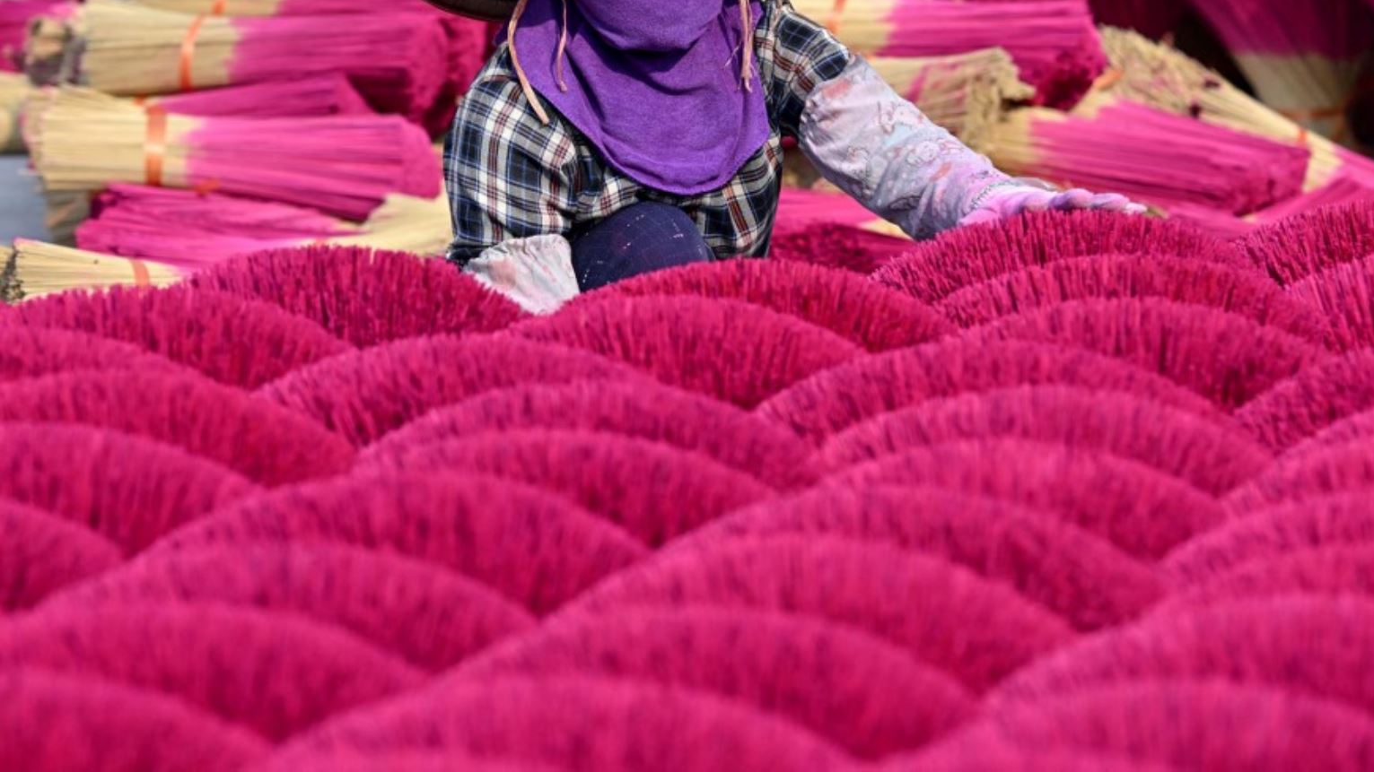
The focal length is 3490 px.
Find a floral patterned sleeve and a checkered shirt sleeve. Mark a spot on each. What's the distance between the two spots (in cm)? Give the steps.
Floral patterned sleeve: at (894, 152), depth ≈ 322.8 cm
Checkered shirt sleeve: at (506, 167), depth ≈ 315.7 cm
Offset across the image ≈ 35.3 cm
Depth offset = 322.8 - 315.7 = 7.1 cm
Straight-line distance = √(offset across the image² + depth offset²) = √(35.3² + 7.1²) = 36.0 cm
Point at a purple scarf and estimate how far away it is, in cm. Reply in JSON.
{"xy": [646, 60], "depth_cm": 320.9}
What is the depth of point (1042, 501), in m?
2.254
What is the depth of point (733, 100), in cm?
324.4
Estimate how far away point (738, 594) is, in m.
2.149
